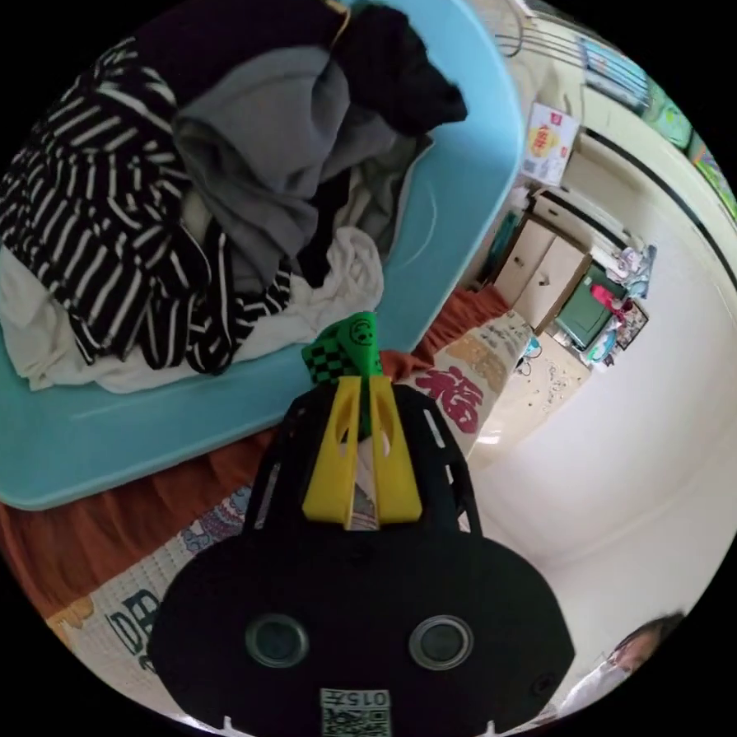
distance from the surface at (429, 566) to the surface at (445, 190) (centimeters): 34.6
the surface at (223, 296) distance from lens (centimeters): 16.0
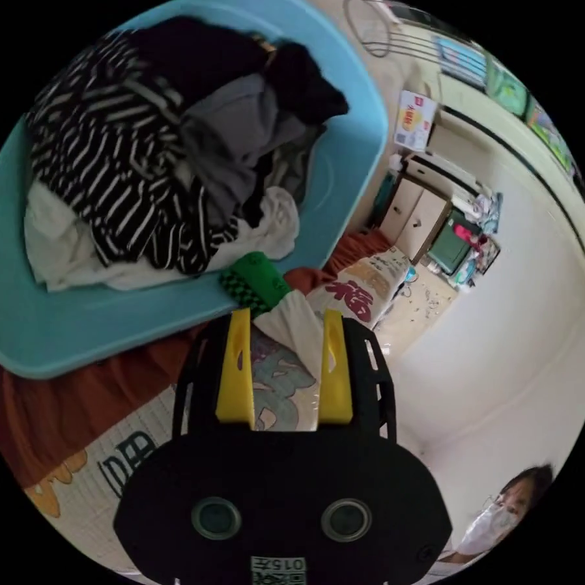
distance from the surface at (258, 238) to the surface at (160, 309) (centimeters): 23.7
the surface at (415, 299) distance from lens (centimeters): 147.8
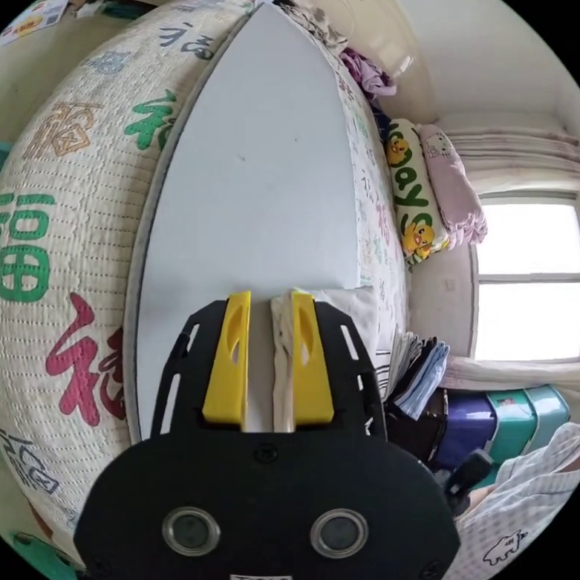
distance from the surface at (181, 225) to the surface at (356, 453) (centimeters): 17.8
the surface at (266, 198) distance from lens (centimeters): 22.7
